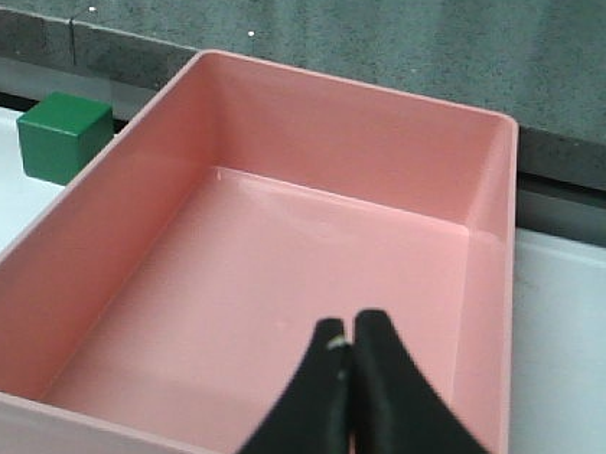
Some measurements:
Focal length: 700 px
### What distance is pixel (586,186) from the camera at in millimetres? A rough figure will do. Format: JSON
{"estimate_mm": 512}

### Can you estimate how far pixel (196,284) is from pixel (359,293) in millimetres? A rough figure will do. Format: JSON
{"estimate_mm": 108}

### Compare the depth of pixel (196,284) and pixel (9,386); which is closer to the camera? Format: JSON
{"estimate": "pixel (9,386)"}

